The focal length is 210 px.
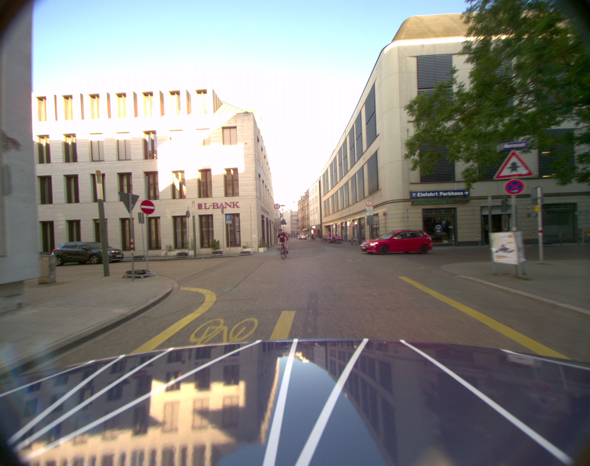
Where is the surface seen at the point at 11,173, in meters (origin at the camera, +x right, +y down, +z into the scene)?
(-5.82, -1.26, 4.24)

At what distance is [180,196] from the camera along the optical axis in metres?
18.7

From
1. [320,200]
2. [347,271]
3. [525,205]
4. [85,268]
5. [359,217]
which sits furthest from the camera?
[320,200]

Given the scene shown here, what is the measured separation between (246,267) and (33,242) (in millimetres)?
6846

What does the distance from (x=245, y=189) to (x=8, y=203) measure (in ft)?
47.8

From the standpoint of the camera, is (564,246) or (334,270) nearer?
(334,270)

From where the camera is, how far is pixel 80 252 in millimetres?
14288

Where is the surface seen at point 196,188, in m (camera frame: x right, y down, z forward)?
(-8.85, -4.14, 18.38)

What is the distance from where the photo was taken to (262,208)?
21190 millimetres

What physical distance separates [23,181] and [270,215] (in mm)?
23869

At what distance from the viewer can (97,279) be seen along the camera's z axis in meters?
9.24

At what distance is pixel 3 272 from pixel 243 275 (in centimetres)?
572

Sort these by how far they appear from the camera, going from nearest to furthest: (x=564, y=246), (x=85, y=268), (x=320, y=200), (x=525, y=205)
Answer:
(x=85, y=268) → (x=564, y=246) → (x=525, y=205) → (x=320, y=200)

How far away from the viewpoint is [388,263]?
8982 millimetres

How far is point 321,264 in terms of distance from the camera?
9.08 metres

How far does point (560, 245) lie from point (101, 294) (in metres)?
25.7

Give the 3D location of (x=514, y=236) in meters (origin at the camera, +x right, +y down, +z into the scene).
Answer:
(18.97, 0.14, 17.99)

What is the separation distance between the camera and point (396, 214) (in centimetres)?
1820

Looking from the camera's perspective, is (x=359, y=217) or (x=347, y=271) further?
(x=359, y=217)

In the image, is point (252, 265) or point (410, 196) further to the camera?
point (410, 196)

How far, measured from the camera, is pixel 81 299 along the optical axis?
563 cm

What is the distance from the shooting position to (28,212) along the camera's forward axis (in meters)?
4.49

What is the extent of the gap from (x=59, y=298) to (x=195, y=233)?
10.9m
